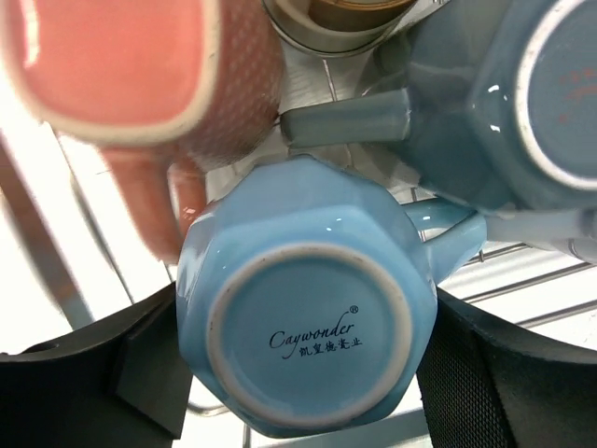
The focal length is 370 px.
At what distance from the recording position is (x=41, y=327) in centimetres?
23.7

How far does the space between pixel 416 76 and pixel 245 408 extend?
0.099 meters

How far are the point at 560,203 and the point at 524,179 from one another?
12 millimetres

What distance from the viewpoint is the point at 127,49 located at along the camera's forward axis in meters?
0.081

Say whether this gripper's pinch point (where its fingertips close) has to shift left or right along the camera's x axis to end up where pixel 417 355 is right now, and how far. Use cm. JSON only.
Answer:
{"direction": "right", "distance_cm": 2.9}

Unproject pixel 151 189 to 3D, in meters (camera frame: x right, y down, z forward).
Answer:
(-0.045, -0.012, 0.107)

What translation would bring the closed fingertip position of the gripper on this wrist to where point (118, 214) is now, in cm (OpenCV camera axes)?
(-11.2, -2.7, 7.1)

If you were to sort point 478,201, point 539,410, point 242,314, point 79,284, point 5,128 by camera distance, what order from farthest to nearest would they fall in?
point 79,284 > point 5,128 > point 478,201 > point 242,314 > point 539,410

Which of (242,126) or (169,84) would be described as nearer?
(169,84)

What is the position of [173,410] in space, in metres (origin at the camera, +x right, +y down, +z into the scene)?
(-0.040, 0.055, 0.111)

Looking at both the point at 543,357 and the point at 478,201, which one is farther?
the point at 478,201

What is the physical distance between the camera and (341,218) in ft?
0.274

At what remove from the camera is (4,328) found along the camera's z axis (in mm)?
236

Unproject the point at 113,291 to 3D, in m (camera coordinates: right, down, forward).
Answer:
(-0.123, 0.040, 0.233)

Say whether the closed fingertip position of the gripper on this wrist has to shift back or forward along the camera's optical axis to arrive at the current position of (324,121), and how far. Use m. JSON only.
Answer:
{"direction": "back", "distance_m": 0.022}

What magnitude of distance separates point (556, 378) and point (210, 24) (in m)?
0.096

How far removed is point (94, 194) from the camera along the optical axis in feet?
0.713

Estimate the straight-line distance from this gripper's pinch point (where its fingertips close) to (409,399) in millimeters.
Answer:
169

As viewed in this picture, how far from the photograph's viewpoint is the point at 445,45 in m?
0.094

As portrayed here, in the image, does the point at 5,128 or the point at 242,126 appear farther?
the point at 5,128

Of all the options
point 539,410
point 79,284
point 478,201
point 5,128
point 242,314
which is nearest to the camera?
point 539,410

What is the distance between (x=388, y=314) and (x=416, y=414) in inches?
8.55

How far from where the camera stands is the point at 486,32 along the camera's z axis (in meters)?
0.083

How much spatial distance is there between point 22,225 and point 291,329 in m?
0.217

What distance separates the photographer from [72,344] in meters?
0.073

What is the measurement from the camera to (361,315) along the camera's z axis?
86mm

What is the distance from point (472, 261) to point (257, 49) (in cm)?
19.2
